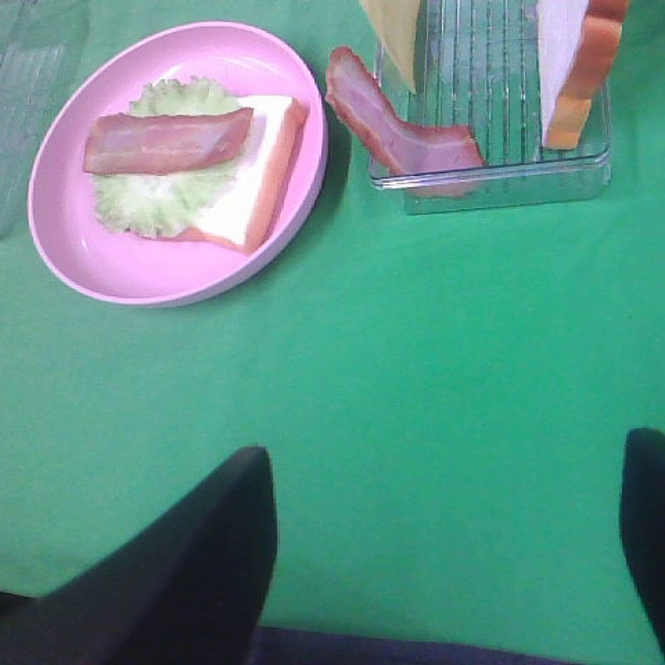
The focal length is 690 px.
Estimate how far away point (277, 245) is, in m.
0.414
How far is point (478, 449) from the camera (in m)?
0.363
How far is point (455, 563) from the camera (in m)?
0.347
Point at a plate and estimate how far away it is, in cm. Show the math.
Position in the image: (125, 269)
Endpoints: (48, 267), (309, 71)
Apparent size = sqrt((309 - 48)**2 + (267 - 71)**2) = 326 px
Real size ~ 20.3 cm
Distance = focal length * real size / apparent size = 690 * 20.3 / 326 = 43.0 cm
